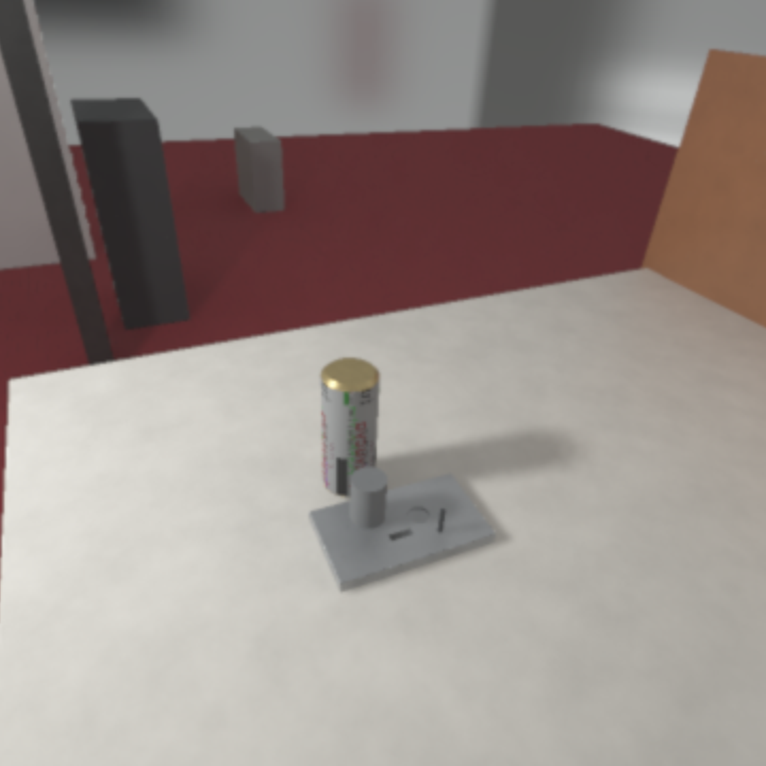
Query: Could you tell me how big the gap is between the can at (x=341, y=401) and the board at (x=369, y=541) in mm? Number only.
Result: 9
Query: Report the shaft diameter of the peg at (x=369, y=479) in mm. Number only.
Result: 32
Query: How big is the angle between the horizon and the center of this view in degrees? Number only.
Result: 34
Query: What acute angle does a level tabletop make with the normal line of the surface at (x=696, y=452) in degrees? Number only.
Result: 90
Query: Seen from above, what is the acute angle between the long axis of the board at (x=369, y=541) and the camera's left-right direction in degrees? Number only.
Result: 23
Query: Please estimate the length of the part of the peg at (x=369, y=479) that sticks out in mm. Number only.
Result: 46
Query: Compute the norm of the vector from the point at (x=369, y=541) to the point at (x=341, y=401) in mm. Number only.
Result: 127
